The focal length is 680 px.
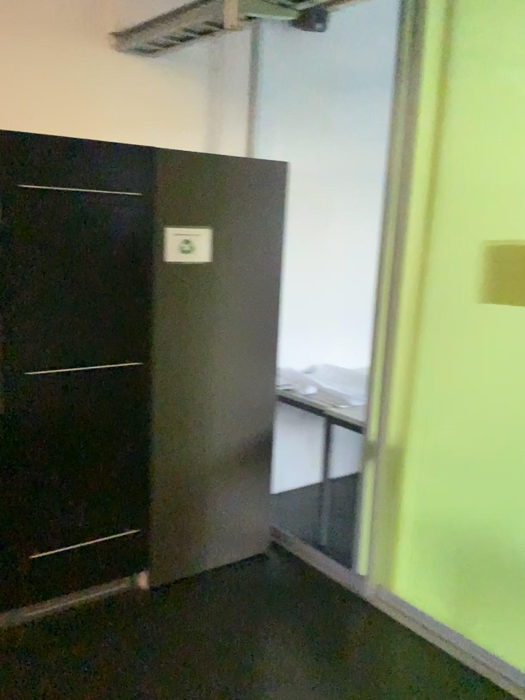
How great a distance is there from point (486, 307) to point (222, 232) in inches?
45.1

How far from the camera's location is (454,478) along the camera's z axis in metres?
2.62

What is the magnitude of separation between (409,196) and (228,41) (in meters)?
1.45

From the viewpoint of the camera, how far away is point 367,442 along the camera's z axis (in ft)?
9.62

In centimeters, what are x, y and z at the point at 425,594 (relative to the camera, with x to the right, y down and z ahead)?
(66, 100, 278)

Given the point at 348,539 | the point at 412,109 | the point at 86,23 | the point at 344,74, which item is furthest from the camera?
the point at 344,74

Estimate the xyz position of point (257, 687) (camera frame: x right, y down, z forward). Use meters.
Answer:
(-0.02, 1.19, 2.40)

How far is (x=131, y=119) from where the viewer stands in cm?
322

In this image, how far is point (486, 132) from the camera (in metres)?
2.40

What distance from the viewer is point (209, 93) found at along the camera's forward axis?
3479mm

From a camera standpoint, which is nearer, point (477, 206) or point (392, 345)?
point (477, 206)

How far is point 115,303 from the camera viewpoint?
8.85 ft

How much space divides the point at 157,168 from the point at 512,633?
2192 mm

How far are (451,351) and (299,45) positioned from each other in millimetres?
2108

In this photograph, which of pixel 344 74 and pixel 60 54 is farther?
pixel 344 74

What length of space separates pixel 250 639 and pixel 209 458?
81cm

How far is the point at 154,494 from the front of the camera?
2968mm

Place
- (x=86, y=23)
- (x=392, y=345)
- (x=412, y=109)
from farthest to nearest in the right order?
1. (x=86, y=23)
2. (x=392, y=345)
3. (x=412, y=109)

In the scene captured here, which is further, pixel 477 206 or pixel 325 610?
pixel 325 610

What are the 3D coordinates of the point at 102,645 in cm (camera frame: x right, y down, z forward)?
(-61, 112, 258)

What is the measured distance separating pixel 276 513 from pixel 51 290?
2181 millimetres

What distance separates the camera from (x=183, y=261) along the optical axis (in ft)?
9.35

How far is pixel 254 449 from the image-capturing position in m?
3.31
